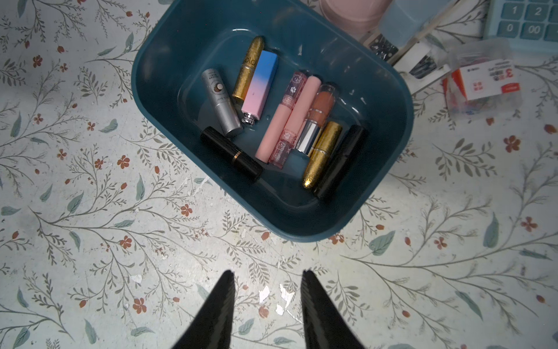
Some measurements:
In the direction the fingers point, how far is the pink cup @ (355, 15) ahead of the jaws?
Approximately 20.0 centimetres
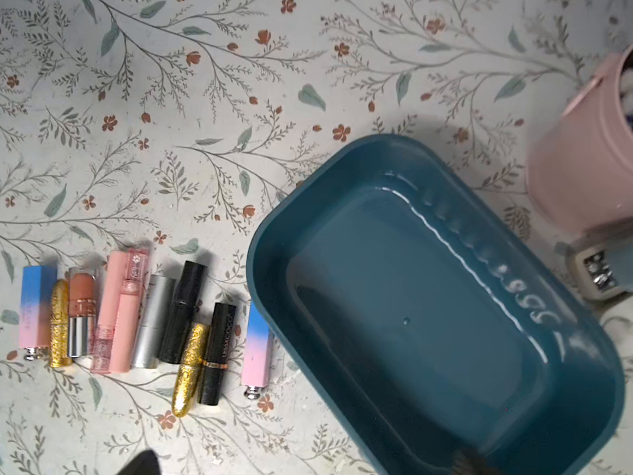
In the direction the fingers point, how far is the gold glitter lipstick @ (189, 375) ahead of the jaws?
Approximately 17.2 centimetres
